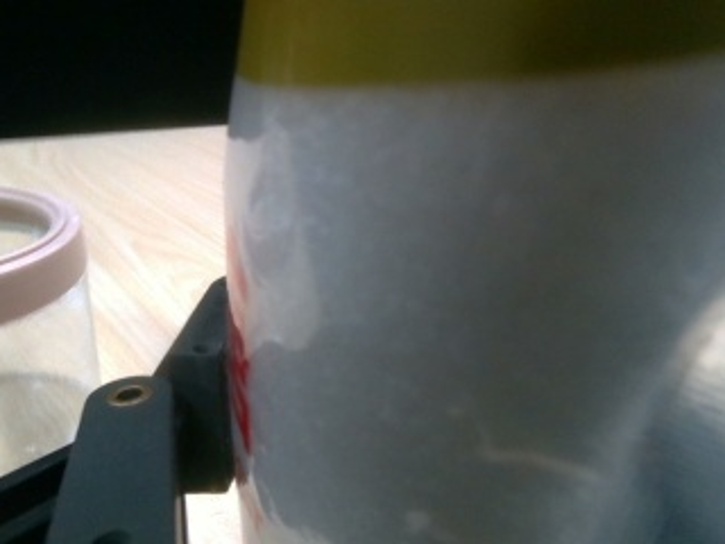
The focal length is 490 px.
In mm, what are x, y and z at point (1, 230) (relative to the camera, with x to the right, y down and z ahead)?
(-132, -15, 170)

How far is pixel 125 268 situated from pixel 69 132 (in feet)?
1.302

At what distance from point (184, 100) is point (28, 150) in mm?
235

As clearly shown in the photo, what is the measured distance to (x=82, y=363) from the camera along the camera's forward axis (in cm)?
17.4

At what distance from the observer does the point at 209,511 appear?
0.177 meters

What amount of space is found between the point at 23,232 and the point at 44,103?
1.694ft

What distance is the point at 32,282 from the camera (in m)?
0.136

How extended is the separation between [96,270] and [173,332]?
0.086m

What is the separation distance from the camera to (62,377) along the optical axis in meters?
0.166

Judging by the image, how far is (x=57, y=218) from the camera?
15.9 cm

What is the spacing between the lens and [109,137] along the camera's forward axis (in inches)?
21.61

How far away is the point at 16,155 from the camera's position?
0.461 meters

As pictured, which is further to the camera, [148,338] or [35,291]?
[148,338]

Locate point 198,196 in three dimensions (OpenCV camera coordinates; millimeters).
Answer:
(-149, -69, 437)

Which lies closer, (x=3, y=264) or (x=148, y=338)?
(x=3, y=264)

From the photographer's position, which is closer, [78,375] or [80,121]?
[78,375]

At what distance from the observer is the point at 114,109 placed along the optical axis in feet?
2.015
